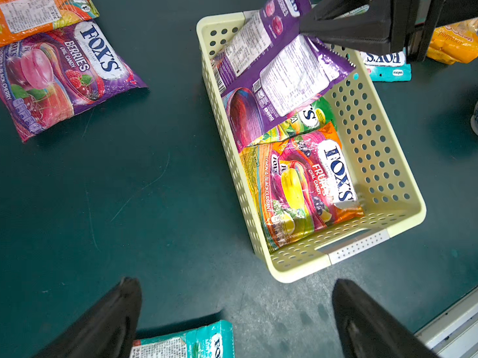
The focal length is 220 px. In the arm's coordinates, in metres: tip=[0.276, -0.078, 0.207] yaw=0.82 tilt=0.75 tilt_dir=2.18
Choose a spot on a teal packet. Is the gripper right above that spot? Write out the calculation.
Teal packet: pixel (200, 348)
Spot straight below the gripper: (208, 251)
Error right in the picture: about -0.007 m
Error up in the picture: about -0.093 m
Picture right, in the arm's axes = (cos(yaw), sin(yaw)) = (cos(0.82), sin(0.82)) = (0.682, 0.731)
Picture up, in the arm's axes = (-sin(yaw), cos(yaw)) = (-0.731, 0.682)
Move = error right * picture right + error up * picture up = -0.007 * (0.682, 0.731) + (-0.093) * (-0.731, 0.682) = (0.063, -0.069) m
Target = tip + move = (0.276, -0.078) + (0.063, -0.069) = (0.339, -0.147) m
Distance to move = sqrt(0.063^2 + (-0.069)^2) = 0.093 m
Lined up (within 0.02 m)? 0.093 >= 0.02, so no
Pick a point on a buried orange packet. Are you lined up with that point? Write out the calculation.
Buried orange packet: pixel (304, 195)
Spot straight below the gripper: (208, 251)
Error right in the picture: about 0.126 m
Error up in the picture: about 0.067 m
Picture right, in the arm's axes = (cos(yaw), sin(yaw)) = (cos(0.82), sin(0.82)) = (0.682, 0.731)
Picture up, in the arm's axes = (-sin(yaw), cos(yaw)) = (-0.731, 0.682)
Move = error right * picture right + error up * picture up = 0.126 * (0.682, 0.731) + 0.067 * (-0.731, 0.682) = (0.037, 0.138) m
Target = tip + move = (0.276, -0.078) + (0.037, 0.138) = (0.313, 0.060) m
Distance to move = sqrt(0.037^2 + 0.138^2) = 0.143 m
Lined up (within 0.02 m)? 0.143 >= 0.02, so no
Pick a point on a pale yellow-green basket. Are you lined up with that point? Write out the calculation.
Pale yellow-green basket: pixel (384, 185)
Spot straight below the gripper: (208, 251)
Error right in the picture: about 0.235 m
Error up in the picture: about 0.078 m
Picture right, in the arm's axes = (cos(yaw), sin(yaw)) = (cos(0.82), sin(0.82)) = (0.682, 0.731)
Picture up, in the arm's axes = (-sin(yaw), cos(yaw)) = (-0.731, 0.682)
Move = error right * picture right + error up * picture up = 0.235 * (0.682, 0.731) + 0.078 * (-0.731, 0.682) = (0.103, 0.225) m
Target = tip + move = (0.276, -0.078) + (0.103, 0.225) = (0.379, 0.147) m
Distance to move = sqrt(0.103^2 + 0.225^2) = 0.247 m
Lined up (within 0.02 m)? 0.247 >= 0.02, so no
